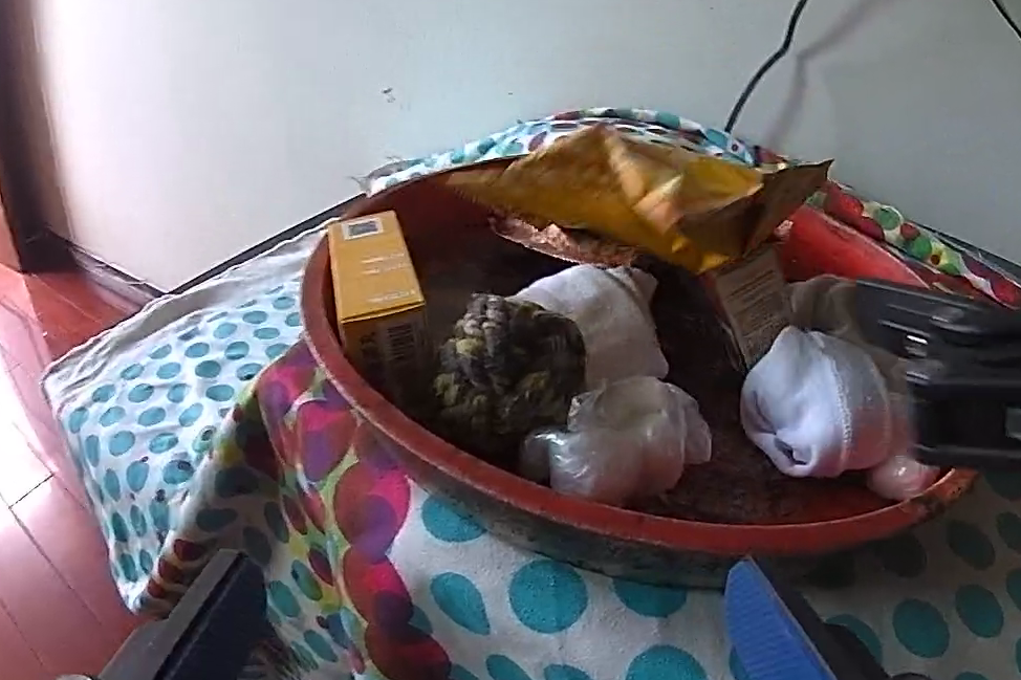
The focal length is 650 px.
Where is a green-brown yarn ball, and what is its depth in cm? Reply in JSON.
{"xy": [509, 364], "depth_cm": 20.4}
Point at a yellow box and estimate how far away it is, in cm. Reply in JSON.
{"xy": [378, 301], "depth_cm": 21.9}
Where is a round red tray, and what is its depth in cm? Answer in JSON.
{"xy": [398, 445], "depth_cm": 19.0}
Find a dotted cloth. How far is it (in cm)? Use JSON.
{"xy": [609, 656], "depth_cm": 17.2}
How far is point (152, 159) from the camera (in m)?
1.11
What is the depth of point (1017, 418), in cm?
9.3
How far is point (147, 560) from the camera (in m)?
0.41
